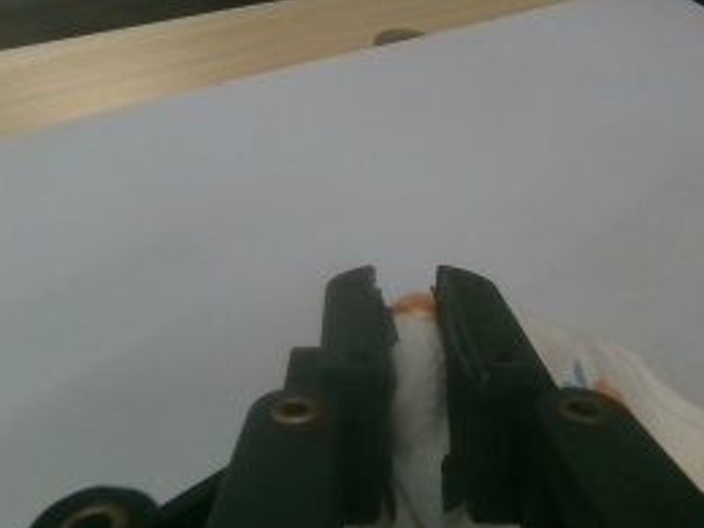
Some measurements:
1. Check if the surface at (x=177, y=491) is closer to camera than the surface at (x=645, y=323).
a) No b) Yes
b
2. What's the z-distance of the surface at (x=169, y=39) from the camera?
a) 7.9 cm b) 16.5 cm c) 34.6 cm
c
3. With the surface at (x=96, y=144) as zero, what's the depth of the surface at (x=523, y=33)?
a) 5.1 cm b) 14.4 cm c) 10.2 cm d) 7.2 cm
b
